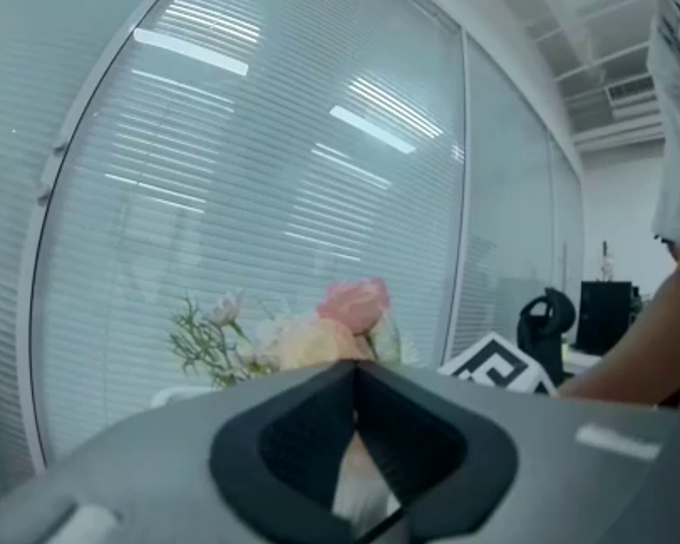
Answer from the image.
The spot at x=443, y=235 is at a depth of 88 centimetres.
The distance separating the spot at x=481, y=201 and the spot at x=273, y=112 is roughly 90 centimetres.
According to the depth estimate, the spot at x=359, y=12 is 65 centimetres from the camera.
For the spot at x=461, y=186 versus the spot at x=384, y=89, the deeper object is the spot at x=461, y=186.
